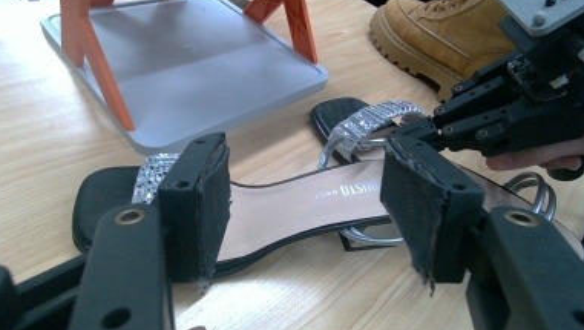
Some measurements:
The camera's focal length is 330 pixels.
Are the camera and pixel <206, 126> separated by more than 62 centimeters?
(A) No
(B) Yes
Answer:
A
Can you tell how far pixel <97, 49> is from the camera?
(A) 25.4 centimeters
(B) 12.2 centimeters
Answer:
A
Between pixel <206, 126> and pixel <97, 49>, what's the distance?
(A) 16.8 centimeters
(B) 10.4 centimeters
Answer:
B
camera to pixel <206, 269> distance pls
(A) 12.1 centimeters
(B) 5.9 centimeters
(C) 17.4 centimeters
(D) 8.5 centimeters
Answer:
D
